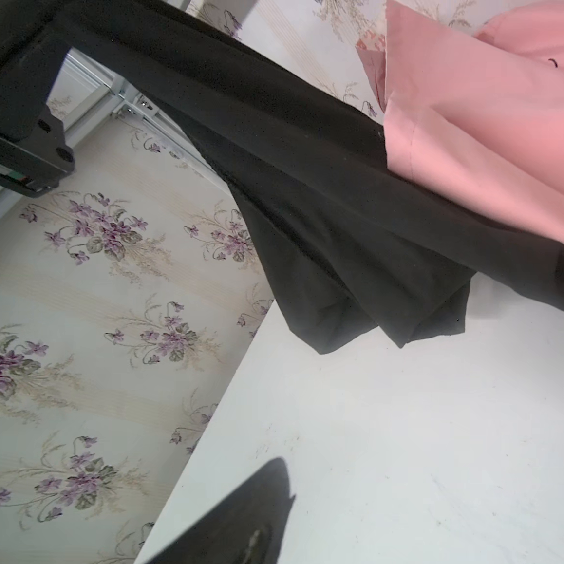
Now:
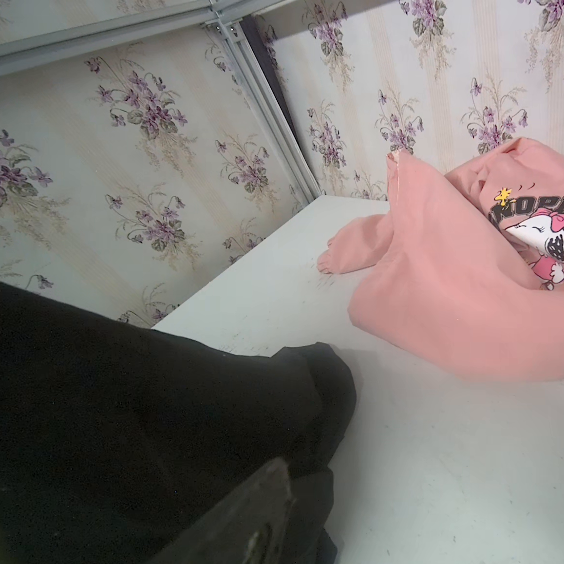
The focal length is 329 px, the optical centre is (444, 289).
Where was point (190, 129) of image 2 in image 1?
[153, 229]
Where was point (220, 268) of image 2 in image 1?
[245, 348]
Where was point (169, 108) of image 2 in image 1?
[123, 219]
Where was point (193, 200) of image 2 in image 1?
[188, 297]
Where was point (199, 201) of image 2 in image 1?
[195, 294]
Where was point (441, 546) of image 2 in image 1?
out of view
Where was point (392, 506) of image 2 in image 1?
out of view
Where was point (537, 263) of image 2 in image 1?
out of view
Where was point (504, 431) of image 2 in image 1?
out of view
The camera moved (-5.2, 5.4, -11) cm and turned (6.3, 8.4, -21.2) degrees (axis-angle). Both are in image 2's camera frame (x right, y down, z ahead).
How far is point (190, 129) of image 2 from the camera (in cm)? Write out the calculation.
Match in image 1: (153, 229)
Lens distortion: small, but non-square pixels can throw off triangulation
Depth by eye ≈ 66.4 cm
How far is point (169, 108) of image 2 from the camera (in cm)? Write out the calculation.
Match in image 1: (123, 219)
Lens distortion: small, but non-square pixels can throw off triangulation
Depth by eye ≈ 63.1 cm
